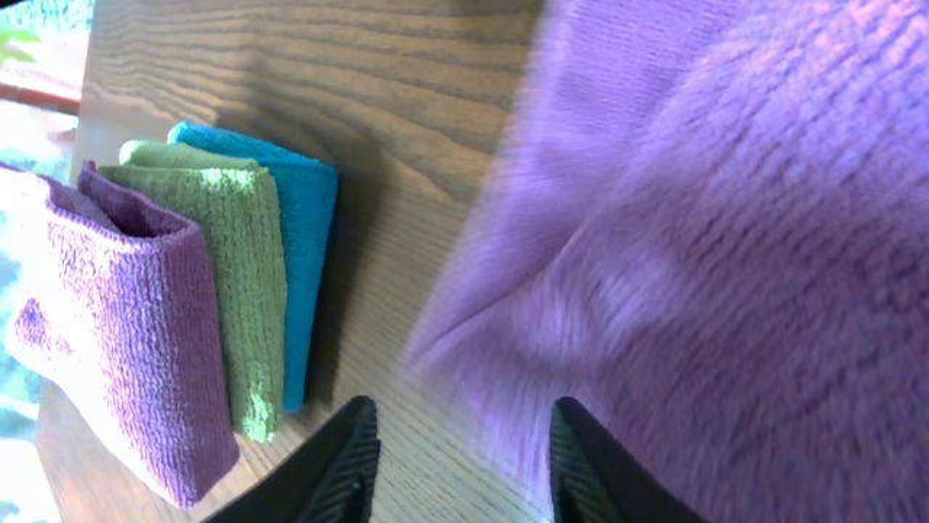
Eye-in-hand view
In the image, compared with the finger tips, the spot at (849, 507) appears lower.
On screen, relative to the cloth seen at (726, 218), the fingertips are lower.
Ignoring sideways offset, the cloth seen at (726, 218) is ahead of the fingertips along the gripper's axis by 3.9 cm.
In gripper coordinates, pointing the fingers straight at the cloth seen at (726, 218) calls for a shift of 6.6 cm to the right and 3.2 cm up.
